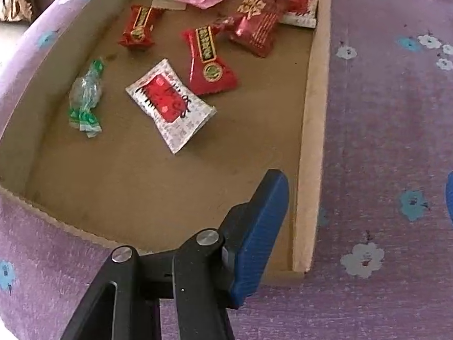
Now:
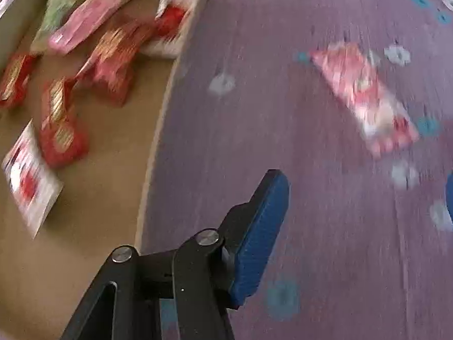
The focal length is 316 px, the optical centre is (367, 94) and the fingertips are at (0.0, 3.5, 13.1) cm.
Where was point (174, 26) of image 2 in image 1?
[304, 4]
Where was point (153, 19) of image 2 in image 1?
out of view
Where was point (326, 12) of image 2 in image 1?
[412, 13]
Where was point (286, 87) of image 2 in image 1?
[394, 63]
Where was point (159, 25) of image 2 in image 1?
[292, 1]
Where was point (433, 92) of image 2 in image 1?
out of view
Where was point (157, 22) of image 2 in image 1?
out of view
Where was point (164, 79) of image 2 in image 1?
[306, 41]
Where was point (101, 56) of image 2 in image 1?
[245, 16]
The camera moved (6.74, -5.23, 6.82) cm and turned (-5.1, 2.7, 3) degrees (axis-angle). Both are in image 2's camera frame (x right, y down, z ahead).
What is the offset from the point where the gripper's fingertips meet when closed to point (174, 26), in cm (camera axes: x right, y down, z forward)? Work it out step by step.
Match in image 1: (304, 4)
Lens distortion: too large to triangulate
Estimated depth ≈ 20.2 cm
Right of the camera ≈ -14.5 cm
Down from the camera ≈ -5.1 cm
From the fingertips = (right, down, depth) - fingertips = (-14.5, -5.1, 20.2) - (0.0, 3.5, 13.1) = (-14.5, -8.6, 7.1) cm
Is that point where the fingertips would close? no
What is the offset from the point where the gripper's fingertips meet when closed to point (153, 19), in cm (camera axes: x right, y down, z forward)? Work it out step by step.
Match in image 1: out of view, so can't triangulate
Estimated depth ≈ 19.4 cm
Right of the camera ≈ -16.2 cm
Down from the camera ≈ -5.7 cm
From the fingertips = (right, down, depth) - fingertips = (-16.2, -5.7, 19.4) - (0.0, 3.5, 13.1) = (-16.2, -9.2, 6.3) cm
Is that point where the fingertips would close? no
